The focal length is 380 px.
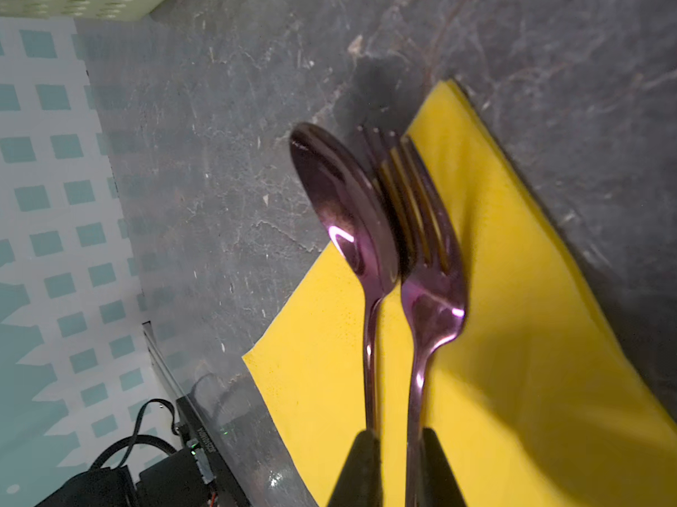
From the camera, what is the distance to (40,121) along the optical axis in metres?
0.562

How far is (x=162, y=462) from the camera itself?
43.6 cm

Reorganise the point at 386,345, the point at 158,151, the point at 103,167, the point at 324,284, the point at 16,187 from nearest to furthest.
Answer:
the point at 386,345 < the point at 324,284 < the point at 158,151 < the point at 16,187 < the point at 103,167

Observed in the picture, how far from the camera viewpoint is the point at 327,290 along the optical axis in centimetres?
15.4

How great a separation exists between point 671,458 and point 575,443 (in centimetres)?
1.9

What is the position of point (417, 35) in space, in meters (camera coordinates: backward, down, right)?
(-0.089, -0.050, 0.020)

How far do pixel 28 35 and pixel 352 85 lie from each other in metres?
0.615

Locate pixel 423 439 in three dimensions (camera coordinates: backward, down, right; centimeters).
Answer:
(-8.6, 4.0, 2.0)

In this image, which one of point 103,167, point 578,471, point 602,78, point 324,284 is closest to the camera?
point 602,78

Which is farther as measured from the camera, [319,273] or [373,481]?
[319,273]

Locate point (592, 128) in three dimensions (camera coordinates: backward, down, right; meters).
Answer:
(-0.062, -0.022, 0.047)

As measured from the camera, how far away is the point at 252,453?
1.046 ft

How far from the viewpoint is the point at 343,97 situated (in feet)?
0.388

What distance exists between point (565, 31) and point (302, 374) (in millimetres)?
171

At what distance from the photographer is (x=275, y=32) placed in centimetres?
14.1

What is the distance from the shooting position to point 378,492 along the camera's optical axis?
0.269 ft

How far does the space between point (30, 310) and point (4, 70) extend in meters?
0.296

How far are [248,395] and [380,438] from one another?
6.47 inches

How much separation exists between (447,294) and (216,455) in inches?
16.39

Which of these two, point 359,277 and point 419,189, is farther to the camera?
point 359,277

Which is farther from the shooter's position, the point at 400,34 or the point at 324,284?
the point at 324,284

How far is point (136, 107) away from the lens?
0.343 m

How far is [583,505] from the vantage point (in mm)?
81
